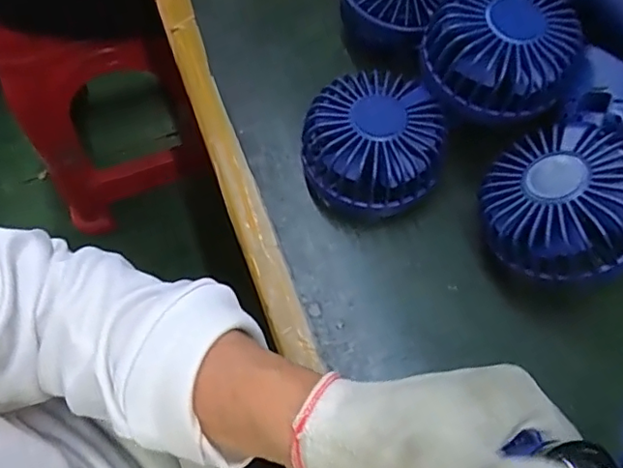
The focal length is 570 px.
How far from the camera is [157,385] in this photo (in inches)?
10.58

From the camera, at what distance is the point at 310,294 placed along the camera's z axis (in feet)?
1.102

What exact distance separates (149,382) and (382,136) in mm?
182

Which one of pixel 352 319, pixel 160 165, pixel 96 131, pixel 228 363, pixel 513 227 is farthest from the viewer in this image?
pixel 96 131

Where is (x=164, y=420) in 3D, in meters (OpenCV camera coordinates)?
(-0.069, 0.088, 0.267)

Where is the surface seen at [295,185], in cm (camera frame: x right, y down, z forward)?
(-1.0, -3.2, 36.7)

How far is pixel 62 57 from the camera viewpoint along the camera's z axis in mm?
807

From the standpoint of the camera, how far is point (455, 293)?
1.089ft

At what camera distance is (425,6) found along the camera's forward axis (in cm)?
37.4

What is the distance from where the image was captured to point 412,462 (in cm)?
19.3

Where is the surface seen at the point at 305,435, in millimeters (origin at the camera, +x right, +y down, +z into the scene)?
(-3, 81, 227)

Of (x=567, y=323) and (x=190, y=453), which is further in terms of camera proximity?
(x=567, y=323)

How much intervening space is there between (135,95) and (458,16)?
3.414 feet

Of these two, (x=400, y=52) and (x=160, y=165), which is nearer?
(x=400, y=52)

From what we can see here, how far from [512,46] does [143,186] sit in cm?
82.7

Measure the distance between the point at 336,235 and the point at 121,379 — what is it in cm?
15.1

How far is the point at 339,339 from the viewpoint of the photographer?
1.064ft

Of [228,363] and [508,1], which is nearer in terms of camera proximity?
[228,363]

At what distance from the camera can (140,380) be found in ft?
0.895

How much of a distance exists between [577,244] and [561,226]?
11 millimetres

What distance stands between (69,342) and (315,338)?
0.131m

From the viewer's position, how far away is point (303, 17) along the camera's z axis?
0.448m

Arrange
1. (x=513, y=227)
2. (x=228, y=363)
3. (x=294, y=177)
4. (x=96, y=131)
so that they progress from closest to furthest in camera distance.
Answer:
1. (x=228, y=363)
2. (x=513, y=227)
3. (x=294, y=177)
4. (x=96, y=131)
